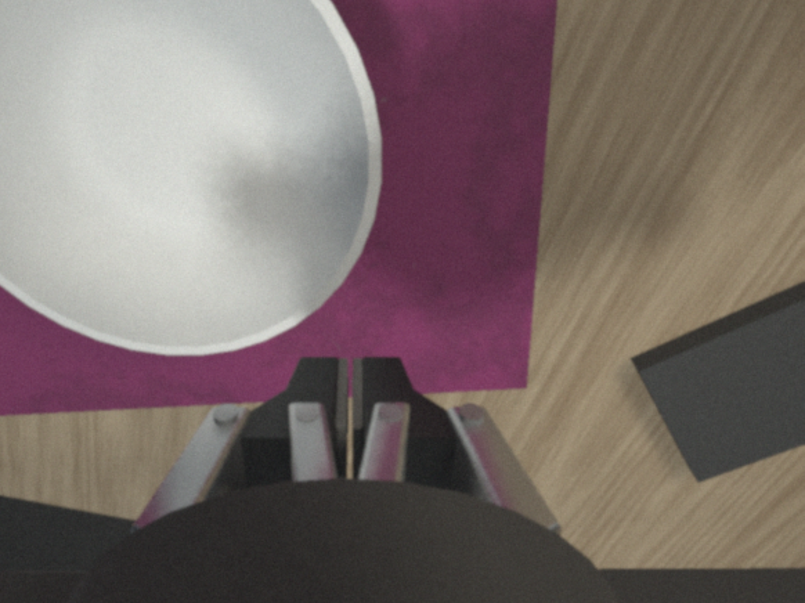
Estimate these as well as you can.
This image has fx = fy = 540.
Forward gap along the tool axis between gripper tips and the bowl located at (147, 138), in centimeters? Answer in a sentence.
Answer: To be level with the bowl, the gripper must still advance 5.8 centimeters.
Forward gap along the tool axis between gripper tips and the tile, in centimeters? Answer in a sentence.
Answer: The fingertips would come level with the tile after a forward move of 5.0 centimeters.
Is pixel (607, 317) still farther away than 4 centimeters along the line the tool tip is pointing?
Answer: yes
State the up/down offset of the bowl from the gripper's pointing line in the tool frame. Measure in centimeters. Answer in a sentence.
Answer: In the gripper frame, the bowl's up/down displacement from the approach line is 4.4 centimeters up.
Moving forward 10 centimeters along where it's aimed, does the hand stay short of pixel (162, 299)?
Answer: no
